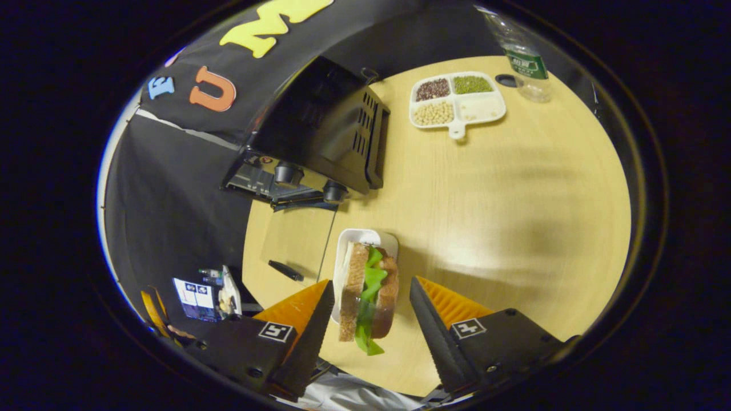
Looking at this photo, what's the depth of the white plate at column 365, row 236 in cm? No need to be exact. -> 23 cm
Depth to the sandwich at column 369, row 291, please. (in cm) No need to be exact. -> 12 cm
How much distance lies between the sandwich at column 369, row 291 and the spot at column 377, row 240, point to point in cm? No need to be exact. -> 10 cm
Compare the depth of the table at column 514, row 200 and the spot at column 392, row 281; which is closer to the camera? -> The spot at column 392, row 281
Relative to the camera, is the spot at column 292, row 310 farther off than the oven at column 320, row 131? -> No
The spot at column 401, row 173 and the spot at column 377, row 240: which one is nearer to the camera? -> The spot at column 377, row 240
Straight-line distance, the oven at column 320, row 131 to the table at column 514, row 200 in cm? No need to be exact. -> 24 cm
